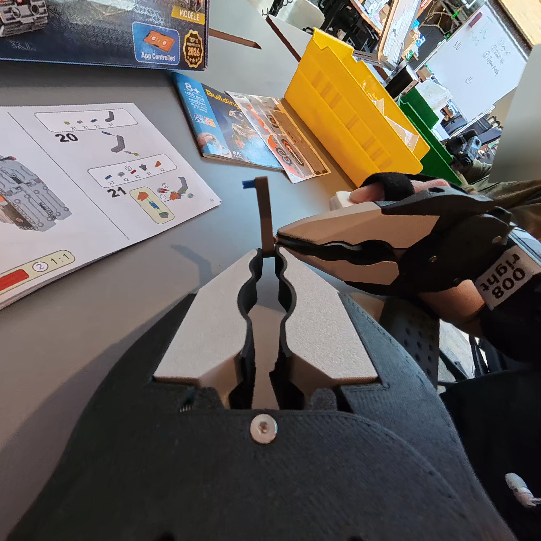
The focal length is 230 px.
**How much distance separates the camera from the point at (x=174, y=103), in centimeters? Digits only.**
25.6

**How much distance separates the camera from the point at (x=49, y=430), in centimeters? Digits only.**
10.9

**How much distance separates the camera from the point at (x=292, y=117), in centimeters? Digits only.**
42.1

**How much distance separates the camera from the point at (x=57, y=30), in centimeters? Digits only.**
16.0

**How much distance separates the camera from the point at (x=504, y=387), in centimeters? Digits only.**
26.5

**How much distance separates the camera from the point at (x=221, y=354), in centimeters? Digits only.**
7.0

